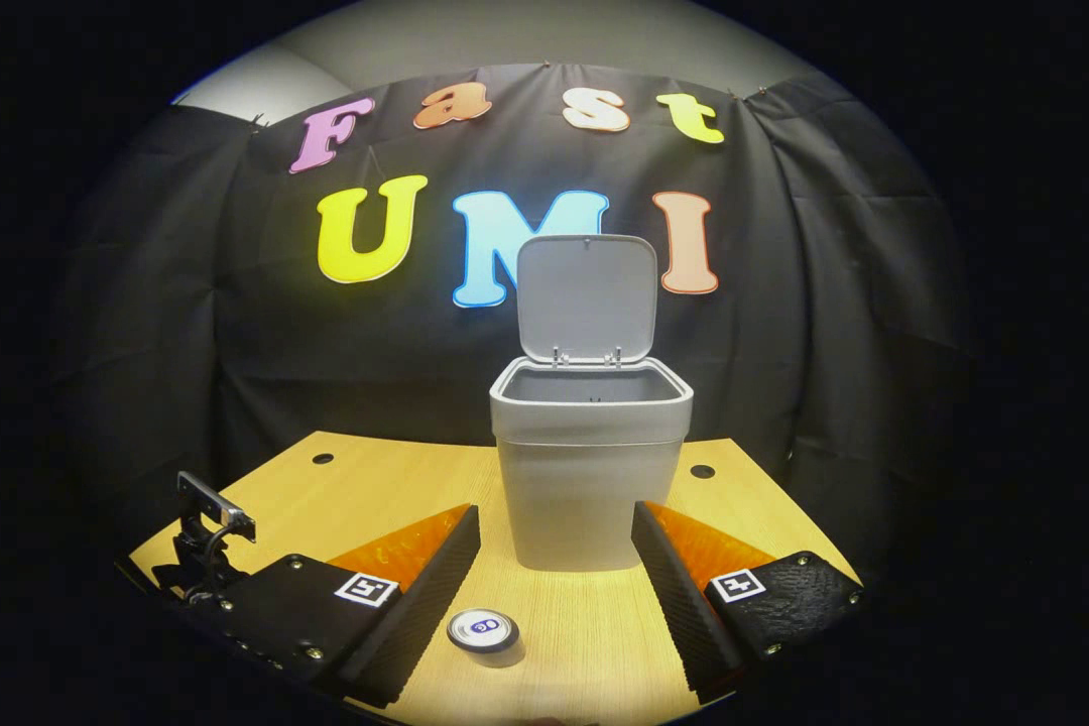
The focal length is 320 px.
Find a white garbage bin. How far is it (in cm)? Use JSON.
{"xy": [590, 404], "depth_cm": 26.6}
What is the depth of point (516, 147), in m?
0.581
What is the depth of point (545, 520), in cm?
31.5
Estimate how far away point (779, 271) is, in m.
0.675
